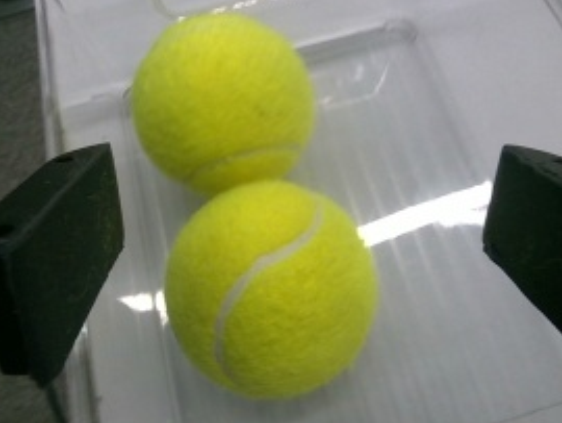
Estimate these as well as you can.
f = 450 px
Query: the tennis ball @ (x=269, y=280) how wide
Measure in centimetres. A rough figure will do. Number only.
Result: 7
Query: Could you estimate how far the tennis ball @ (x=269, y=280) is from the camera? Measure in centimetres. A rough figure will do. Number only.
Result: 13
